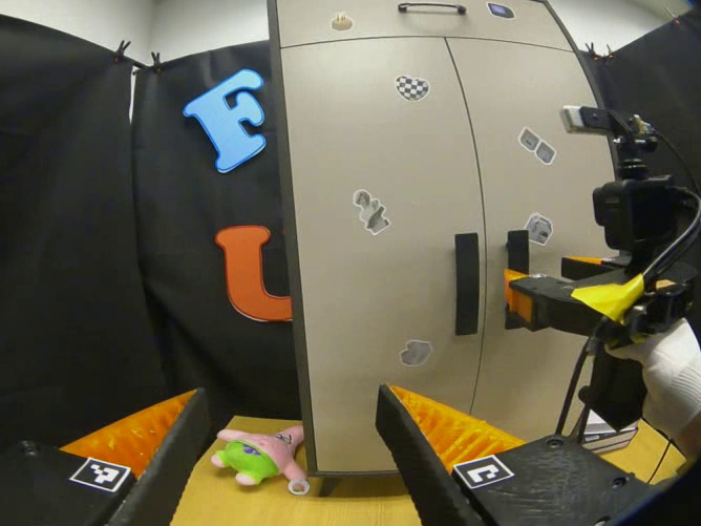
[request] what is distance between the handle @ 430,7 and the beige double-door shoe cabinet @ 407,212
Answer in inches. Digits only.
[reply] 15
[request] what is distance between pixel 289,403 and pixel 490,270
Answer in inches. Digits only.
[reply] 29
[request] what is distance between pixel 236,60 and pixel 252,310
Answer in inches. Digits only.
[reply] 32
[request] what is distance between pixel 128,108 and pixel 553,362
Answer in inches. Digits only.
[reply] 46
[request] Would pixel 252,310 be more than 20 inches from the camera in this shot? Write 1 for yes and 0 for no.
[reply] 1
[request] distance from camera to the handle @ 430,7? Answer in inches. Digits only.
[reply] 15
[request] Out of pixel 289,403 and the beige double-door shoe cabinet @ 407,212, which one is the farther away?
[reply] pixel 289,403
